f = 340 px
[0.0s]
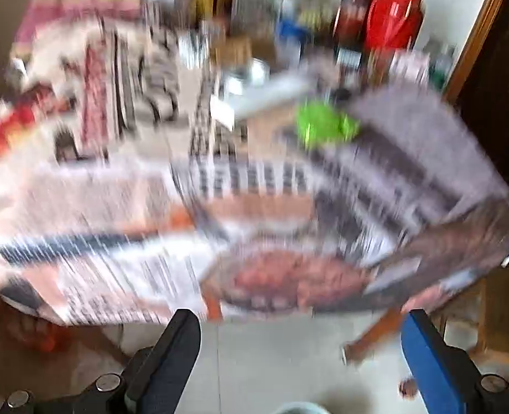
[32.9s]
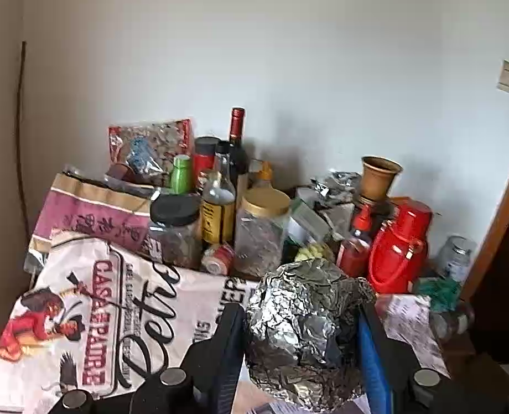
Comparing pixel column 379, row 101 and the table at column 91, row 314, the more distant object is pixel column 379, row 101.
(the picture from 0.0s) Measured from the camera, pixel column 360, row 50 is 556 mm away.
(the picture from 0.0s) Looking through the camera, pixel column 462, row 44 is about 867 mm away.
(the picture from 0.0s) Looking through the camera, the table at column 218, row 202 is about 338 mm away.
